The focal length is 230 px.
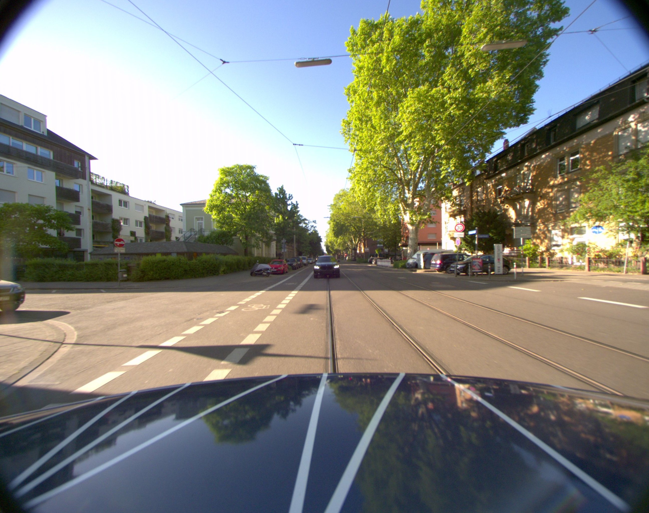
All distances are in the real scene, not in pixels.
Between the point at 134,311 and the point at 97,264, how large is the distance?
13777 millimetres

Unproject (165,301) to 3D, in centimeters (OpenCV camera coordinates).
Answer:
(-665, 175, 946)

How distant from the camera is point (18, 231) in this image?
18.3 meters

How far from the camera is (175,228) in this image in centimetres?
4887

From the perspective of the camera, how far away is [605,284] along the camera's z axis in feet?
36.3

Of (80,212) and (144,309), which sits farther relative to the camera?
(80,212)

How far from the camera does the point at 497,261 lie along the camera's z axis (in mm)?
15311

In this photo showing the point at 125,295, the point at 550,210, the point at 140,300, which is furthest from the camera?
the point at 550,210

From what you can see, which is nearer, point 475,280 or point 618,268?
point 475,280

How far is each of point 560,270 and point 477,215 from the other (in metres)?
13.0

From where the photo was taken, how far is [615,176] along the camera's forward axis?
17686 mm

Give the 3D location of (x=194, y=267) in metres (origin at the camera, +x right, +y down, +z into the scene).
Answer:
(-10.00, 0.63, 17.34)

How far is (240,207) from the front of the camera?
91.4 ft

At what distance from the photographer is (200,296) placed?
1057 cm

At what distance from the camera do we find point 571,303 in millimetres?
7417

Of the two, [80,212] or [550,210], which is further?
[80,212]

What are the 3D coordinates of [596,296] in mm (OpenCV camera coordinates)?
(10192, 1397, 8589)

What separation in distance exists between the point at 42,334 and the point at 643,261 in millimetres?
27194

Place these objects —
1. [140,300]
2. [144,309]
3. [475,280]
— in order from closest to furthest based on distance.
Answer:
[144,309]
[140,300]
[475,280]

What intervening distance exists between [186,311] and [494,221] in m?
32.9

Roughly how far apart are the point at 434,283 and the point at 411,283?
131 cm

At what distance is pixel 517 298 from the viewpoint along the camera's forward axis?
8.51 meters

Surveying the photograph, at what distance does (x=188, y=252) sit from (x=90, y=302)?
8421mm
